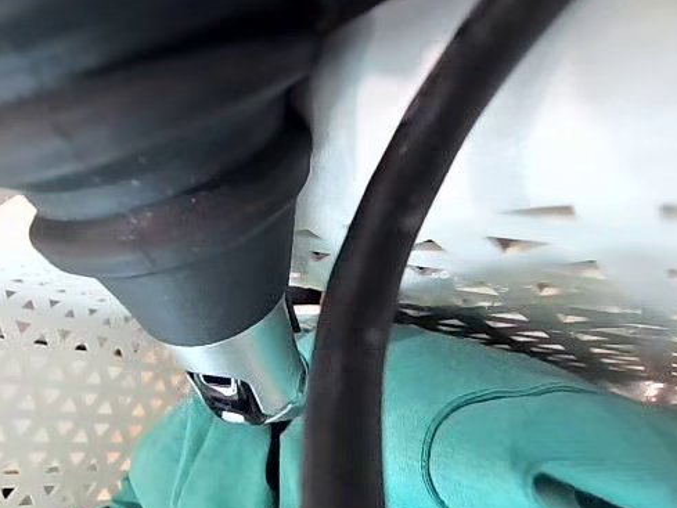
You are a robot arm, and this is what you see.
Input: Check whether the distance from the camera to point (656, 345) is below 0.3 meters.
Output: yes
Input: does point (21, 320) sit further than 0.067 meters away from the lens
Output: yes
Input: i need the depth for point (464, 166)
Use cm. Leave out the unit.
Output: 7.1
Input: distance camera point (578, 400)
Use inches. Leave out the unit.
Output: 4.3
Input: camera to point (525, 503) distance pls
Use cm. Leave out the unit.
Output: 8.9
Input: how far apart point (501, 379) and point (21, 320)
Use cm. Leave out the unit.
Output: 17.2
